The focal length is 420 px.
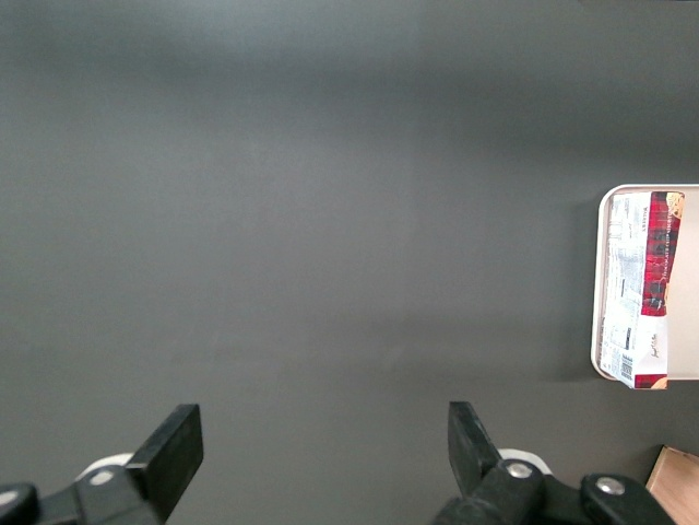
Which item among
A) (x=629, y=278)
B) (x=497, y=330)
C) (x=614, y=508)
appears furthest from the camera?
(x=497, y=330)

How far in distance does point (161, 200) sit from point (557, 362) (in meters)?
0.576

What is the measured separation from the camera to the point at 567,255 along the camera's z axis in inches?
22.15

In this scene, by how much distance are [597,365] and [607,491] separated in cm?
56.4

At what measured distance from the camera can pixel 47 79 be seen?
1.731ft

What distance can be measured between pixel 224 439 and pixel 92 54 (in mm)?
531

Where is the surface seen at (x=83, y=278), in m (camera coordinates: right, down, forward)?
(-0.360, 0.014, 0.564)

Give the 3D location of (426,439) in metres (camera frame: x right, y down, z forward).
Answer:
(0.105, 0.242, 0.599)

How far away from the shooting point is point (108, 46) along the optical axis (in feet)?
1.710

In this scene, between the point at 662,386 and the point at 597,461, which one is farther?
the point at 597,461

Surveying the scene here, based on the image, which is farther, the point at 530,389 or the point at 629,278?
the point at 530,389

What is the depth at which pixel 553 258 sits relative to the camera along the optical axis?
563mm

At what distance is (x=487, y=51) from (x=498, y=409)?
0.474 m

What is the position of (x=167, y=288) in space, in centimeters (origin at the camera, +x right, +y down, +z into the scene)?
(-24.8, 2.7, 56.6)

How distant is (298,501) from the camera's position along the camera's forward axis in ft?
2.009

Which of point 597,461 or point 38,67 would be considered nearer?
point 38,67

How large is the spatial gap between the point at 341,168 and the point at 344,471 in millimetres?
423

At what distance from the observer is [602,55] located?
0.530m

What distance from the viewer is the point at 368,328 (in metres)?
0.574

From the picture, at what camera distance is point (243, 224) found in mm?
556

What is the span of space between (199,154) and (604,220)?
0.533m

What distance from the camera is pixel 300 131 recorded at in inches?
21.20

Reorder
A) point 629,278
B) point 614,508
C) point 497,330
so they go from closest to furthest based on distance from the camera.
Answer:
point 614,508 → point 629,278 → point 497,330
